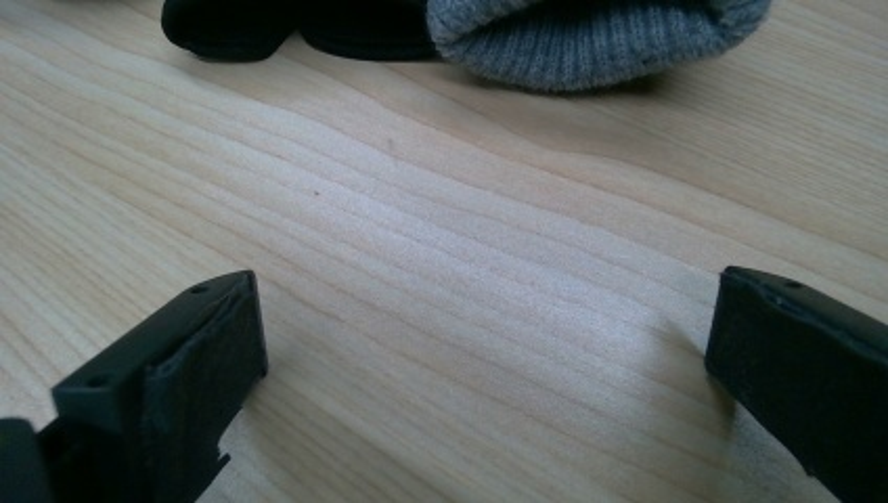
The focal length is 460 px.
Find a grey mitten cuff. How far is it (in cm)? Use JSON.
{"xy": [541, 45], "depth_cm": 12.0}
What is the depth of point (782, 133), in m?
0.13
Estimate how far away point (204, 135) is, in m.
0.13
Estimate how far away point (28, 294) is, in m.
0.10
